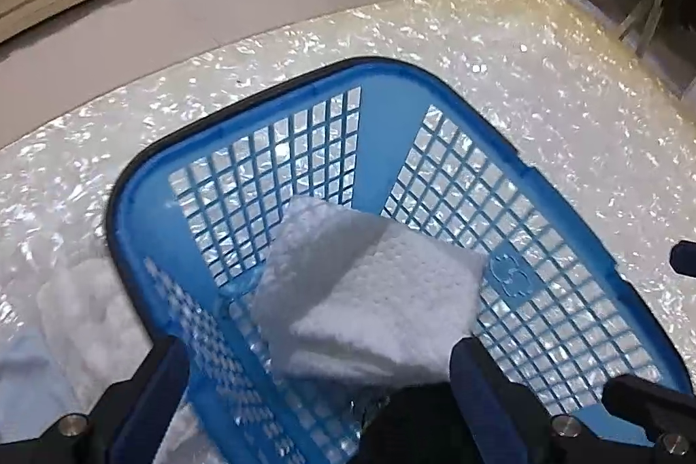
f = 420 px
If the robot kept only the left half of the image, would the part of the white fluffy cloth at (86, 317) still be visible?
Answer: yes
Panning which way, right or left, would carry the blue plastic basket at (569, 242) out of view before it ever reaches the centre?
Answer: left
